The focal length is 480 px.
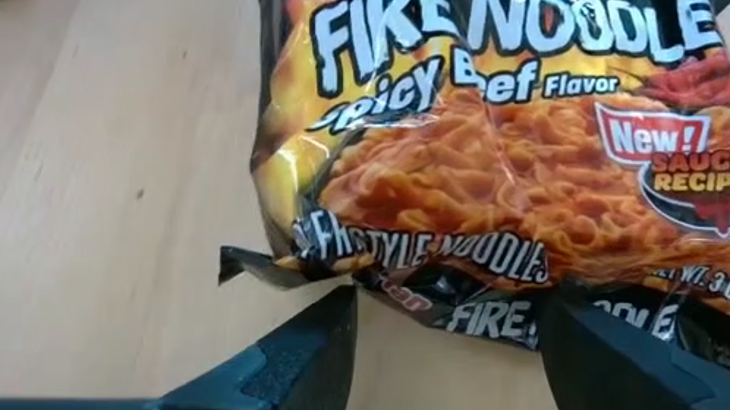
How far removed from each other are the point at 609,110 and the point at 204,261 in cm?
10.3

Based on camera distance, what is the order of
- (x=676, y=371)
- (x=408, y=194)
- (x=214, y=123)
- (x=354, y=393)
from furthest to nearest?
1. (x=214, y=123)
2. (x=354, y=393)
3. (x=408, y=194)
4. (x=676, y=371)

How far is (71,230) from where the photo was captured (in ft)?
0.430

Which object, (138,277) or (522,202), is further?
(138,277)

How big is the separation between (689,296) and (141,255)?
131 millimetres

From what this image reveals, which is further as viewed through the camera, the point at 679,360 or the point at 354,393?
the point at 354,393

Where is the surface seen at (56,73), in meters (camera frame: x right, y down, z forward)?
(-0.092, -0.039, 0.149)

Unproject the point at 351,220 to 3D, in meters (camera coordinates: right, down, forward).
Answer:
(-0.002, 0.003, 0.083)

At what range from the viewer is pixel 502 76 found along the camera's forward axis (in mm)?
90

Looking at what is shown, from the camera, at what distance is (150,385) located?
117 mm

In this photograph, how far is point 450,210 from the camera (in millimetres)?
84

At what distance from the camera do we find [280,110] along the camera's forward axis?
9.3 centimetres

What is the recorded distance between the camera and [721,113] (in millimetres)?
91

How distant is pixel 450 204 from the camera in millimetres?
84

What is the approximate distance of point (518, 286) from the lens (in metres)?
0.093

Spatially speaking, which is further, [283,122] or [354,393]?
[354,393]

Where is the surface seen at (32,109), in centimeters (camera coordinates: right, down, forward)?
(-9.5, -2.8, 14.4)

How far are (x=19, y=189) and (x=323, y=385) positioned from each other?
110 mm

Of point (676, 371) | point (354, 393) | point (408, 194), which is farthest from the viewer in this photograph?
point (354, 393)

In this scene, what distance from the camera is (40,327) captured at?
0.122 metres

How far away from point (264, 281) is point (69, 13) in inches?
4.36
